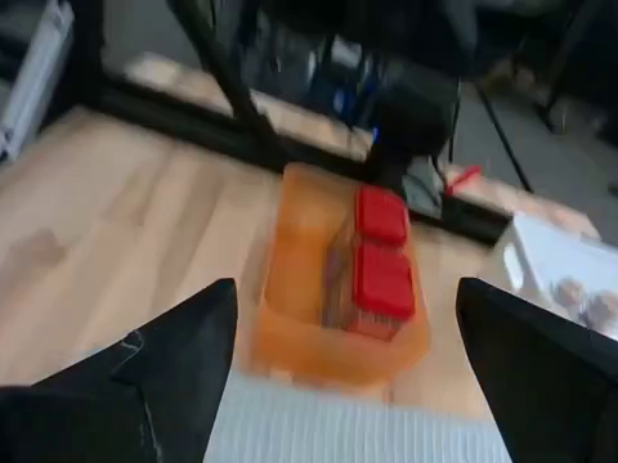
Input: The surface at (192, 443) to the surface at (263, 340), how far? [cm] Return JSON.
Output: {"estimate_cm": 22.6}
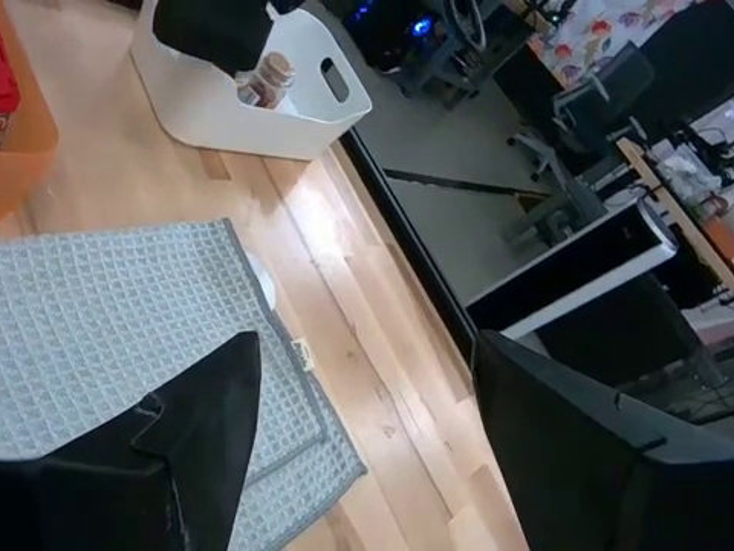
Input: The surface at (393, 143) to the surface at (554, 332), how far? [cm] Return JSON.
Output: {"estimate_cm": 133.6}
